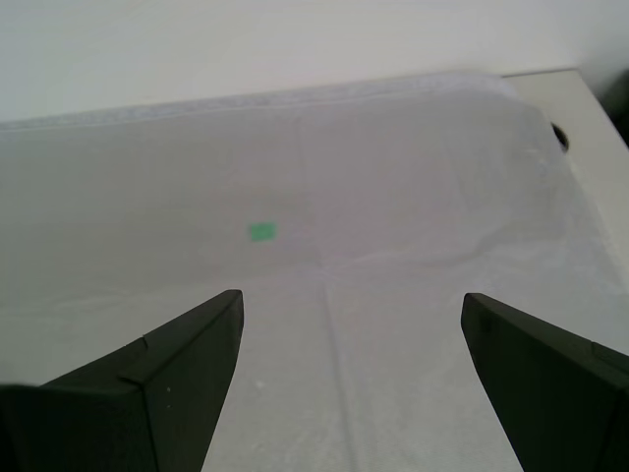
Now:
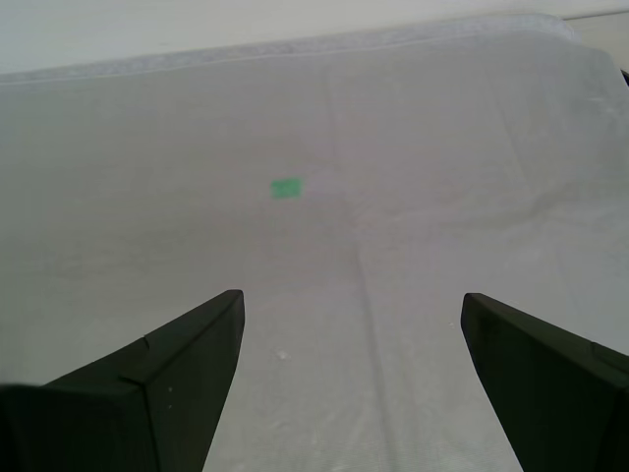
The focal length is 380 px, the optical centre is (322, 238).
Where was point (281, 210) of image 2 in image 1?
[258, 253]
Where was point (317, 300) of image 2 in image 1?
[291, 334]
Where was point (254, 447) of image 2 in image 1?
[236, 467]
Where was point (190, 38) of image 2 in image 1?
[173, 92]
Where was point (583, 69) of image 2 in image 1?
[520, 123]
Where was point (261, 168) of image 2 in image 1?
[240, 214]
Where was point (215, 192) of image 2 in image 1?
[199, 236]
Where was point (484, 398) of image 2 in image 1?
[433, 416]
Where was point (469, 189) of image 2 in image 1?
[422, 232]
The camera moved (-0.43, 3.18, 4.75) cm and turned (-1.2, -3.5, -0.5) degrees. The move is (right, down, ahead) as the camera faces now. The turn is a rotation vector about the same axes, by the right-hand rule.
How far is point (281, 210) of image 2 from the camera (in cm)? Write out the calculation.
In image 1: (258, 253)
Lens distortion: small
With the camera's turn undone = (258, 253) rotated by (1.2, 3.5, 0.5) degrees = (282, 244)
Disparity in y = 244 - 210 = 34 px
Pixels from centre = 244 - 238 = 6 px
Depth = (focal length * move down - pixels from centre * move ahead) / disparity = (380 * 3.18 - 6 * 4.75) / 34 = (1208.4 - 28.5) / 34 = 1179.9 / 34 = 34.7 cm
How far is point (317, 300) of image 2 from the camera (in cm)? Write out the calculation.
In image 1: (291, 334)
Lens distortion: small
With the camera's turn undone = (291, 334) rotated by (1.2, 3.5, 0.5) degrees = (314, 325)
Disparity in y = 325 - 300 = 25 px
Pixels from centre = 325 - 238 = 87 px
Depth = (focal length * move down - pixels from centre * move ahead) / disparity = (380 * 3.18 - 87 * 4.75) / 25 = (1208.4 - 413.25) / 25 = 795.15 / 25 = 31.8 cm
